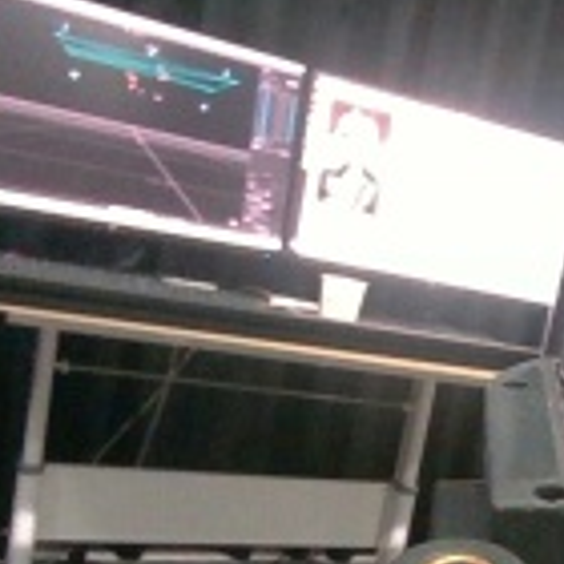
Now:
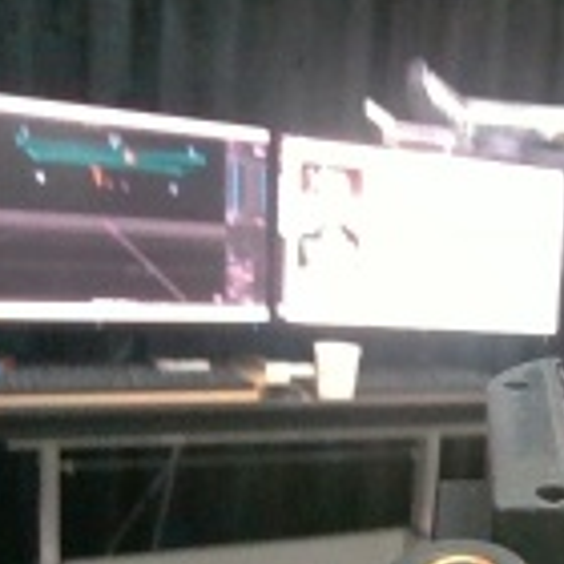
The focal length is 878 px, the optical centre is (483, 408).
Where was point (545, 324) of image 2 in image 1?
[549, 293]
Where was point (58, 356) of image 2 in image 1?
[68, 257]
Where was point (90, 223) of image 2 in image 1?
[117, 128]
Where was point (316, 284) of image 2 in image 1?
[331, 221]
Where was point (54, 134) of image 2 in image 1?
[93, 35]
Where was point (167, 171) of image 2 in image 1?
[200, 88]
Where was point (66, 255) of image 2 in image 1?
[90, 155]
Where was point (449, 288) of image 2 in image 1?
[461, 245]
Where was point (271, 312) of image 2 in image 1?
[284, 243]
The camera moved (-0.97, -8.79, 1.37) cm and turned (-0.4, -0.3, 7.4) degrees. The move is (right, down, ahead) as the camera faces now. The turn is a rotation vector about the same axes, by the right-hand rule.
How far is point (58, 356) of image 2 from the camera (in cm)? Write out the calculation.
Same point in image 1: (68, 257)
Lens distortion: small
Corrected for the turn = (68, 257) rotated by (0.4, 0.3, -7.4) degrees = (57, 305)
Shift in y = 305 - 356 = -51 px
Pixels from centre = 305 - 408 = -103 px
Depth = (focal length * move down - pixels from centre * move ahead) / shift = (878 * (-8.79) - (-103) * 1.37) / (-51) = (-7717.62 - (-141.11)) / (-51) = -7576.51 / (-51) = 148.6 cm
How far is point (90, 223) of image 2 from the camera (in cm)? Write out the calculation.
Same point in image 1: (117, 128)
Lens distortion: small
Corrected for the turn = (117, 128) rotated by (0.4, 0.3, -7.4) degrees = (88, 171)
Shift in y = 171 - 223 = -52 px
Pixels from centre = 171 - 408 = -237 px
Depth = (focal length * move down - pixels from centre * move ahead) / shift = (878 * (-8.79) - (-237) * 1.37) / (-52) = (-7717.62 - (-324.69)) / (-52) = -7392.93 / (-52) = 142.2 cm
